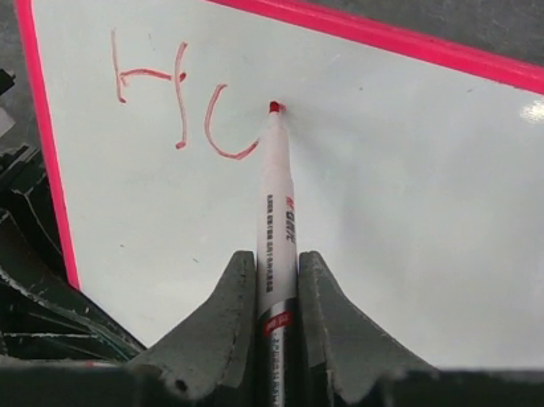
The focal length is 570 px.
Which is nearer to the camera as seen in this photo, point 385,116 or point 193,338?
point 193,338

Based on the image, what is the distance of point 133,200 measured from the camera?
0.24 m

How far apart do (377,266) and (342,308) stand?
117 millimetres

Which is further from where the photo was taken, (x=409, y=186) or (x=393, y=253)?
(x=393, y=253)

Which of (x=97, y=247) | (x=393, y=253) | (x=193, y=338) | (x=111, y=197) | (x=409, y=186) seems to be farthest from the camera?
(x=97, y=247)

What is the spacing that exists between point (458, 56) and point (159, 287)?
177mm

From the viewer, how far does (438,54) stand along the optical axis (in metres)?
0.15

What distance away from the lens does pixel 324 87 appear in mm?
174

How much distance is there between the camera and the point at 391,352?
8.3cm

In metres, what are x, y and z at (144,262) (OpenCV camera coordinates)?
(-0.058, 0.027, 0.263)

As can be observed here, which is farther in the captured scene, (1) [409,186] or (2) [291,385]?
(1) [409,186]

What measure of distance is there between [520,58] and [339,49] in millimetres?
269

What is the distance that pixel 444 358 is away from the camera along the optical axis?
24.0 centimetres

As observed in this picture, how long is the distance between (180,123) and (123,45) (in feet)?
0.11

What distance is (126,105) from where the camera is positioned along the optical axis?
206 millimetres

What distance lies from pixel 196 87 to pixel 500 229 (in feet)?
0.36

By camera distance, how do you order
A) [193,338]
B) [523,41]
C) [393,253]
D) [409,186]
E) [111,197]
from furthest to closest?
1. [523,41]
2. [111,197]
3. [393,253]
4. [409,186]
5. [193,338]

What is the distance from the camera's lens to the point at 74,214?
257 millimetres

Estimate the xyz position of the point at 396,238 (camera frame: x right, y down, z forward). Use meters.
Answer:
(0.045, 0.013, 0.205)

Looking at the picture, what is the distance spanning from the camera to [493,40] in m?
0.38

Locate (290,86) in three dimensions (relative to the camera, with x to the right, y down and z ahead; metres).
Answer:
(0.006, -0.037, 0.179)

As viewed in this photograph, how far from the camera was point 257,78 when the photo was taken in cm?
18.1

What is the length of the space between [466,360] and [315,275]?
144 millimetres
